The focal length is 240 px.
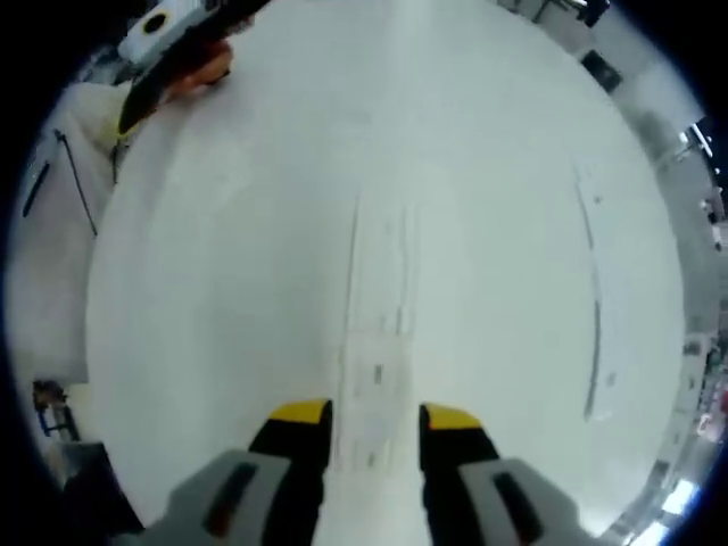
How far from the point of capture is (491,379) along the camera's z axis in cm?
14.5

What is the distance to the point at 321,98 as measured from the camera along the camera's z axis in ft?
0.530

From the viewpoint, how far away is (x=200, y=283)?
5.45 inches

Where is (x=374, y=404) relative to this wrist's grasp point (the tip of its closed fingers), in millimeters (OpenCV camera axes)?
(-11, 14, 11)

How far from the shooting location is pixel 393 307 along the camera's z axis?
0.146 m

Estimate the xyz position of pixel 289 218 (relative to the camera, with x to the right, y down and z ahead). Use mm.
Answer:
(-56, -50, 148)

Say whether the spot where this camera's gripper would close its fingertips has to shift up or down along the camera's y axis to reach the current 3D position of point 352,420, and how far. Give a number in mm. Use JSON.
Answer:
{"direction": "down", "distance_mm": 25}

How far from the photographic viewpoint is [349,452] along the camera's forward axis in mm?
133

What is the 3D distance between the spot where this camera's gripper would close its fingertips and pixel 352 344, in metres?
0.038

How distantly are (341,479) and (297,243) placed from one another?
16.5 centimetres

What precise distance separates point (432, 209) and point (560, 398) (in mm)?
194

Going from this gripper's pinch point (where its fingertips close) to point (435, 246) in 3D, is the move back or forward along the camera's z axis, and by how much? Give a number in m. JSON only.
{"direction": "forward", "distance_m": 0.025}

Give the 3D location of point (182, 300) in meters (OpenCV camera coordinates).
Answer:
(-0.142, 0.005, 0.136)

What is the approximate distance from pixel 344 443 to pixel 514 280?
0.165 metres

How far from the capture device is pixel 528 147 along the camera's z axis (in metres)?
0.173

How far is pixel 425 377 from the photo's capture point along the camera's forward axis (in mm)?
143

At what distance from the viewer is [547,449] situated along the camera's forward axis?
0.140 metres

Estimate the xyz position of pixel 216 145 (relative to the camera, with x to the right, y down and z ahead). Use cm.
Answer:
(-14.2, -13.5, 15.1)

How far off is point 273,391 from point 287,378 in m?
0.014

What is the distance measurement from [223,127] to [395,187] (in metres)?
0.179

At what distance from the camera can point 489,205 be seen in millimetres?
160

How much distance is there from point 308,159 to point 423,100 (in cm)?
12.8
